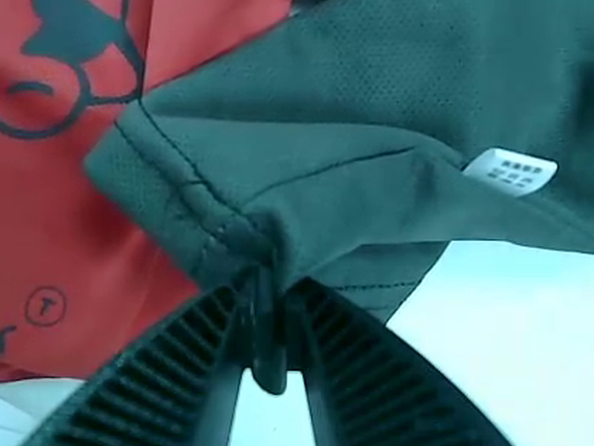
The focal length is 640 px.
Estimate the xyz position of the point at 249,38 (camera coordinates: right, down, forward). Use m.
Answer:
(-0.012, -0.045, 0.156)

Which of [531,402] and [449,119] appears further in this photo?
[531,402]

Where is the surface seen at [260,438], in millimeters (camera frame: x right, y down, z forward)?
(-12, 70, 211)

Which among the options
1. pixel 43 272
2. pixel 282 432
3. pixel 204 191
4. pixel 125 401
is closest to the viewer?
pixel 125 401

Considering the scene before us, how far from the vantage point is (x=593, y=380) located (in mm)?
187

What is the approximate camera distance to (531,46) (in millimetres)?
154

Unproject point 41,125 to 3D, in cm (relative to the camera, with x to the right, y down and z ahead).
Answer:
(-6.6, -2.5, 16.6)

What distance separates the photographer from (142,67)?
0.570ft

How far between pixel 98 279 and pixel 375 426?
11.0 cm

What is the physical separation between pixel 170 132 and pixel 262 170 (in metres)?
0.023

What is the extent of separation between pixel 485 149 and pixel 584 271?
5.4 cm

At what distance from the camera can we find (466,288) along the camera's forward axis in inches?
7.49

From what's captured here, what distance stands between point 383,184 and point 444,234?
2.2 centimetres

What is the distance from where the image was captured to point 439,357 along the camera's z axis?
19.6 centimetres

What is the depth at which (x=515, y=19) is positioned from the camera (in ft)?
0.495

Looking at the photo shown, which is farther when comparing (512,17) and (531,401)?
(531,401)

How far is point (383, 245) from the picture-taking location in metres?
0.164

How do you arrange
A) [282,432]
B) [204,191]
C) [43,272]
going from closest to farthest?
[204,191] < [43,272] < [282,432]

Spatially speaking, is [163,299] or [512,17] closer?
[512,17]

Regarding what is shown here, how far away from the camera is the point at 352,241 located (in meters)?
0.149

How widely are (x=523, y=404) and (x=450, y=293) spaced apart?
4.0 cm

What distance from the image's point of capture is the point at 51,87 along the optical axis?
165mm
